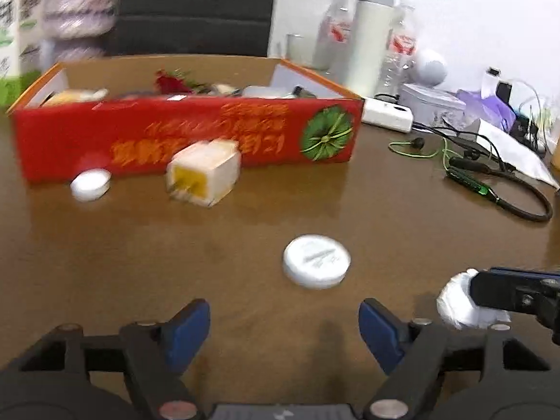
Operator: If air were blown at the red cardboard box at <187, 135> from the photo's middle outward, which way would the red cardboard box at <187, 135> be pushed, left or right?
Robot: left
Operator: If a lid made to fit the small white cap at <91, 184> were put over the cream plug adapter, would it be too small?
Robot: yes
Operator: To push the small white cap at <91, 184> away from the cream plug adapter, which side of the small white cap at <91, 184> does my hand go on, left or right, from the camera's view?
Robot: right
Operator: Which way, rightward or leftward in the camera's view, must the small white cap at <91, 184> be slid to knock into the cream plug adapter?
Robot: rightward
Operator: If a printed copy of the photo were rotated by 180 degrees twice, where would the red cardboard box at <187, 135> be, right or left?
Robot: left
